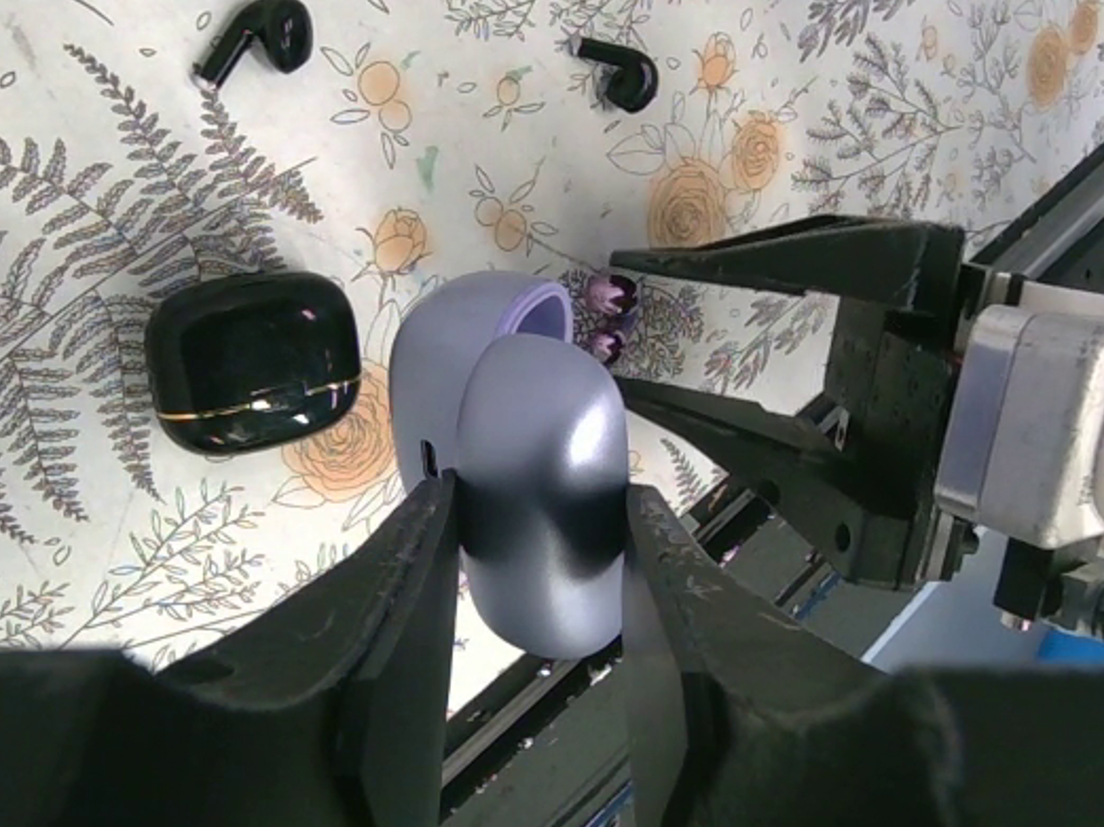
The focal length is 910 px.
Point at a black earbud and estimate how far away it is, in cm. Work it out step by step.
Position in the image: (267, 22)
Endpoints: (213, 49), (310, 27)
Size in pixels = sqrt((310 - 213)^2 + (49 - 27)^2) = 99 px
Actual size: about 2.4 cm
Depth = focal length * actual size / size in pixels = 910 * 2.4 / 99 = 22.1 cm
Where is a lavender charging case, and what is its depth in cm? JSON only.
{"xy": [504, 398], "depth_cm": 13.6}
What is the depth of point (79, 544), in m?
0.23
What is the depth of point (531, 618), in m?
0.14
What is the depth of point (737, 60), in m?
0.33
